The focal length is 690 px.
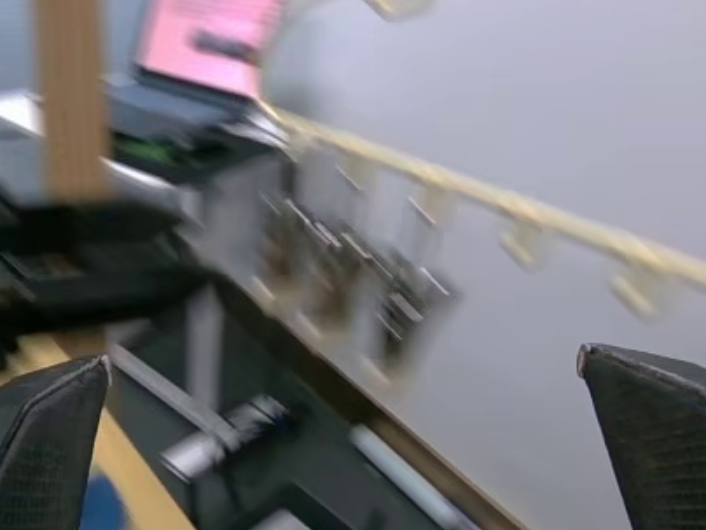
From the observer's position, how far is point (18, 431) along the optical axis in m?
0.071

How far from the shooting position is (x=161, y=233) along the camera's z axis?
0.243m

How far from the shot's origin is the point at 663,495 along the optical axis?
0.087m

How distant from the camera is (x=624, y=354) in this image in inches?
4.16

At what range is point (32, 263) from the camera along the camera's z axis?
216mm

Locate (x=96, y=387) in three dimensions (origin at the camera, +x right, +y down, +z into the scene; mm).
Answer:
(-38, 18, 97)

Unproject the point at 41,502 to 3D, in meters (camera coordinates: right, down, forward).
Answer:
(-0.035, 0.027, 0.073)

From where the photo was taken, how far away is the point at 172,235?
245 millimetres

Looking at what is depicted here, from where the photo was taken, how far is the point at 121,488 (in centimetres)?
41.8

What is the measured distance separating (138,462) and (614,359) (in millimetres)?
400

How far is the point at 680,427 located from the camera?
84 mm

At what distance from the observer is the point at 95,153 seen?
51.2cm

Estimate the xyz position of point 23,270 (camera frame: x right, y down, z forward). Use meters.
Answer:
(-0.107, 0.002, 0.213)
